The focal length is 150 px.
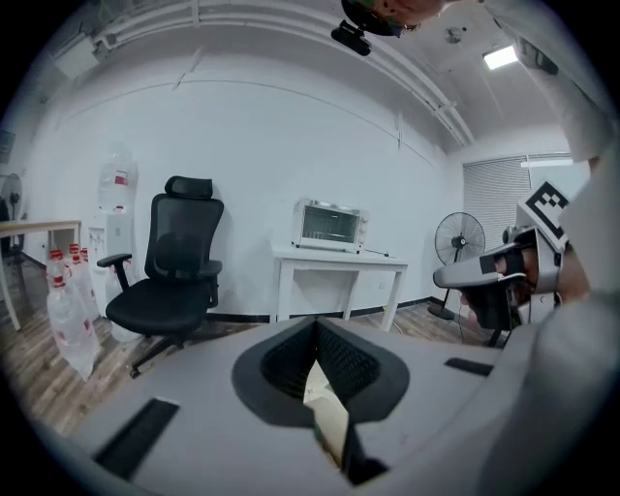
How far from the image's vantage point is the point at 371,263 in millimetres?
739

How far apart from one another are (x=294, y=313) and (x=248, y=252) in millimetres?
696

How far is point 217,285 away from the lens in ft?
2.332

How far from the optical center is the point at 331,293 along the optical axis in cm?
137.6

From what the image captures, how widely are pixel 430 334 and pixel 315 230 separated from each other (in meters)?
1.658

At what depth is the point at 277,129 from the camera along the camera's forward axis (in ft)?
3.347

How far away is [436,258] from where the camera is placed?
1.993m

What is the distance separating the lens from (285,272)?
619mm

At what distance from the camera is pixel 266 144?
1.017 metres

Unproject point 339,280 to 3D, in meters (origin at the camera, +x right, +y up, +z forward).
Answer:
(0.253, -0.333, 1.384)

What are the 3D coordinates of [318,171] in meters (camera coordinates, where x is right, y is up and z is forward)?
(0.042, 0.643, 1.185)

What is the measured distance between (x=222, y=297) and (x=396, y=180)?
7.012 feet

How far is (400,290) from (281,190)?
115.4cm

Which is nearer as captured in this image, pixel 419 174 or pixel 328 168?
pixel 328 168

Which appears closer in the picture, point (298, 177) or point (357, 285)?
point (298, 177)

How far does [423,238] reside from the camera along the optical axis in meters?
1.790

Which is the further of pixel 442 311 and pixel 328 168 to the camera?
pixel 442 311
